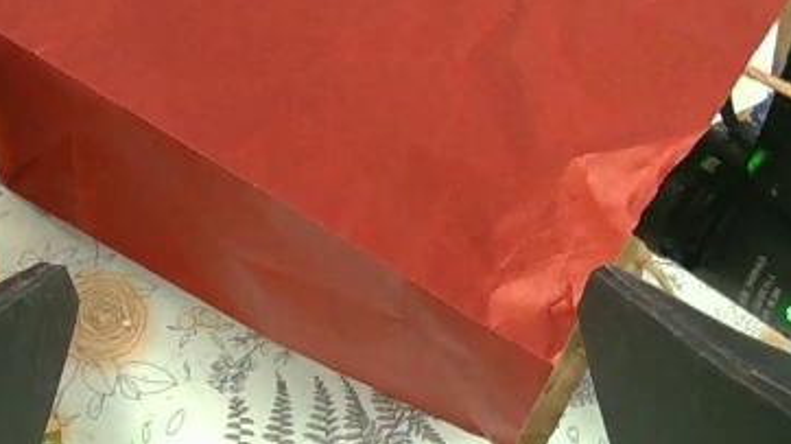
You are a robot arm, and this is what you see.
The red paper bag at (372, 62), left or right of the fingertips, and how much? Right 1.3 centimeters
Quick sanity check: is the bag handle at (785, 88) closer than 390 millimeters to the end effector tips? Yes
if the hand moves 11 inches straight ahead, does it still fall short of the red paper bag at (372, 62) No
